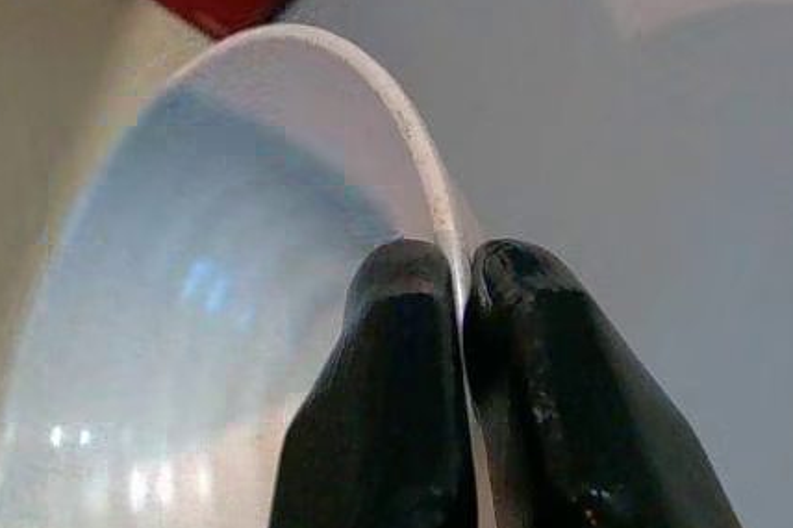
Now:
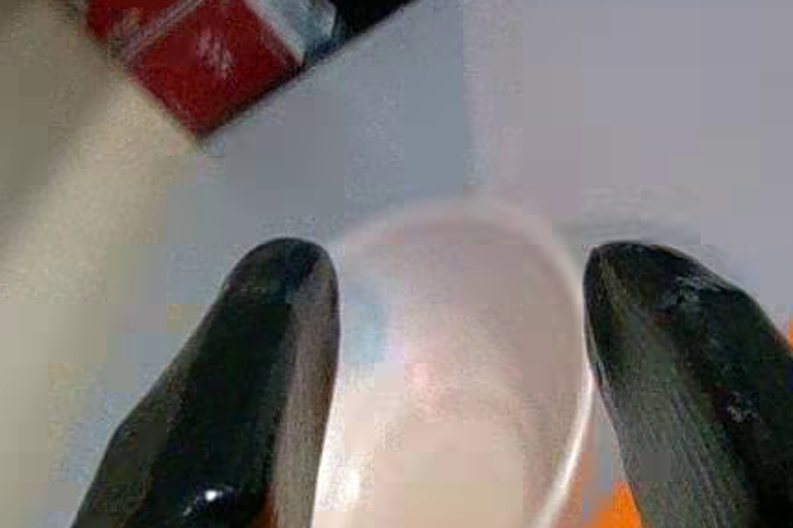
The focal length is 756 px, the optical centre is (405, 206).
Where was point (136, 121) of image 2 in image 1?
[167, 44]
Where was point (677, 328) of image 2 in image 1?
on the gripper
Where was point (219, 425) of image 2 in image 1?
on the gripper
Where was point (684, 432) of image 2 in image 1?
on the gripper
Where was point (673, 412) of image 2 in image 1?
on the gripper
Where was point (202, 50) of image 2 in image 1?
out of view
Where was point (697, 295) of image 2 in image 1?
on the gripper
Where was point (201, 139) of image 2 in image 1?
hidden
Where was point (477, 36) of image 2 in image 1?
out of view
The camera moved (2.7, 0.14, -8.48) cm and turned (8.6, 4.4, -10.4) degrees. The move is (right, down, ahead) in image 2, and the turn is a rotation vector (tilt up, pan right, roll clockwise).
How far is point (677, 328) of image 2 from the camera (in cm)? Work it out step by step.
Match in image 1: it moves with the camera, so can't triangulate
Depth ≈ 7.3 cm
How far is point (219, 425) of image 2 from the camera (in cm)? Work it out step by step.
Match in image 1: it moves with the camera, so can't triangulate
Depth ≈ 6.3 cm
